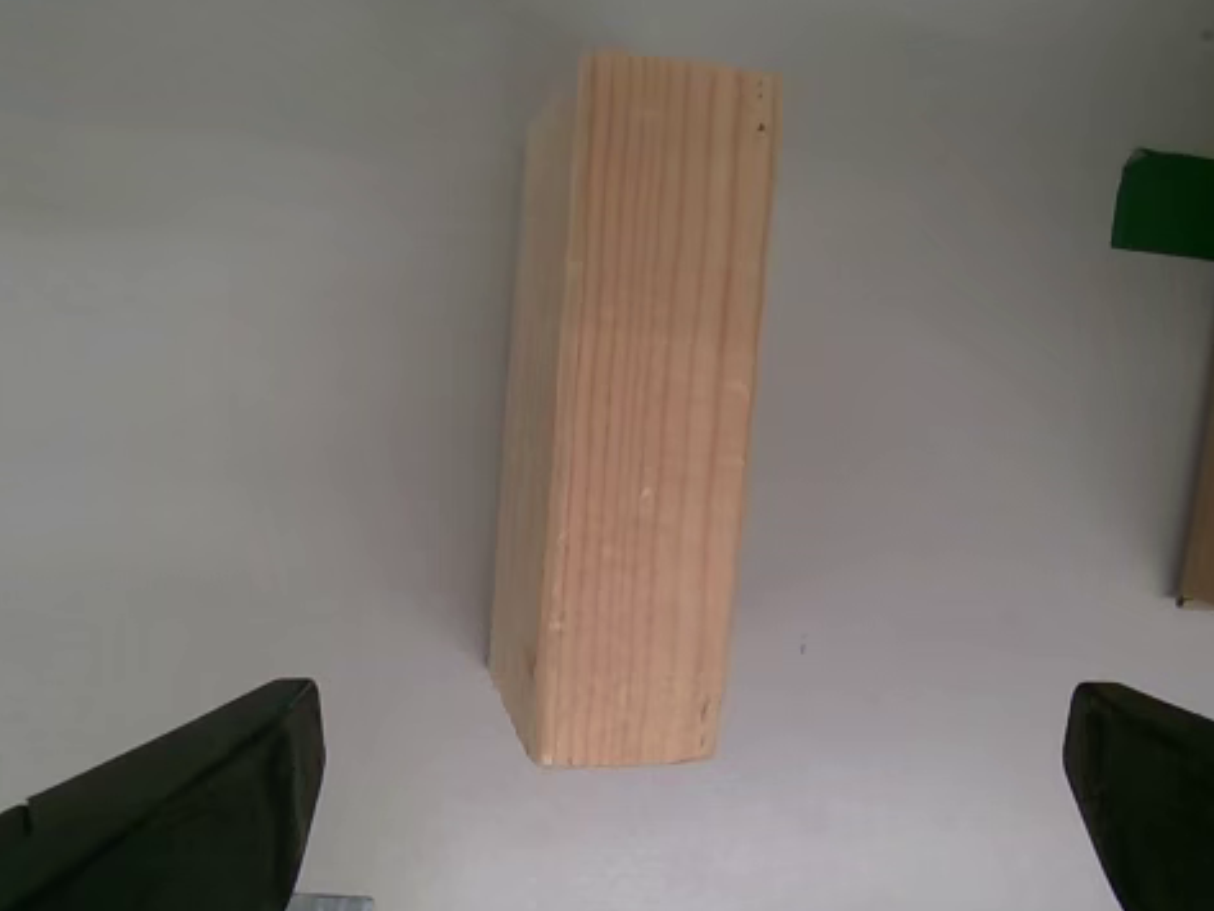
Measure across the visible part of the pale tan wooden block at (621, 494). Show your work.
Actual size ≈ 12.1 cm
Edge pixels: (599, 766), (658, 61)
Apparent size = √((658 - 599)² + (766 - 61)²) = 707 px
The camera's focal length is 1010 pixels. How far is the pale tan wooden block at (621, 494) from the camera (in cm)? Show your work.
Distance = focal length × actual size / apparent size = 1010 × 12.1 / 707 = 17.3 cm
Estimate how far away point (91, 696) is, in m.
0.216
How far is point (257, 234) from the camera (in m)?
0.207
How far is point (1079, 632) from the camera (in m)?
0.272
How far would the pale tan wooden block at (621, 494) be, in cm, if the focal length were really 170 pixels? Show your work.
Distance = focal length × actual size / apparent size = 170 × 12.1 / 707 = 2.9 cm
